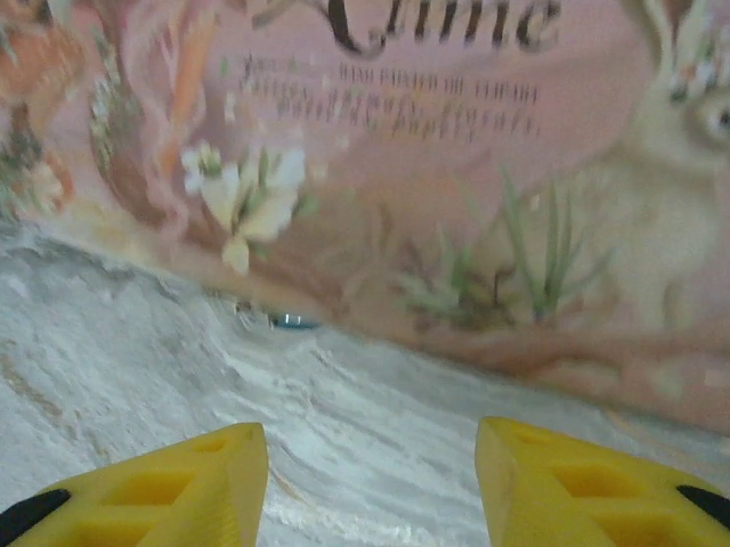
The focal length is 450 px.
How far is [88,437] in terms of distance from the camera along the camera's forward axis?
0.22 metres

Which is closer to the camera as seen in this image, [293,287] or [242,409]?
[293,287]

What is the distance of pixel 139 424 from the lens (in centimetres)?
21.5

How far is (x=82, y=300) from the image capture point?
0.23 m

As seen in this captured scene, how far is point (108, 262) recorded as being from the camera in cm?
22.7

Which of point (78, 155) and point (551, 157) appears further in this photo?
point (78, 155)

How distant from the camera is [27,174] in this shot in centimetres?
13.1

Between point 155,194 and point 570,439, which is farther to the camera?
point 155,194

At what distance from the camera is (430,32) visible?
0.10 metres

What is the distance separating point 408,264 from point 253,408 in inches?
5.24

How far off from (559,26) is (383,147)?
0.142ft

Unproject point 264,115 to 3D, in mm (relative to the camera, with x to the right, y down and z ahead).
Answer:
(-25, -39, 109)

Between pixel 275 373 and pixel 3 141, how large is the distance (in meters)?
0.13

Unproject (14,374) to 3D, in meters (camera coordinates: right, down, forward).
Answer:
(-0.192, 0.055, 0.240)

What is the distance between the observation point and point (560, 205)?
0.289ft

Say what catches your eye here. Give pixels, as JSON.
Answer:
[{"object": "tiny teal padlock", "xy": [294, 323]}]

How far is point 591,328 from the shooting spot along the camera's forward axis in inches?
3.33

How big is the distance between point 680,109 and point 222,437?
106 millimetres
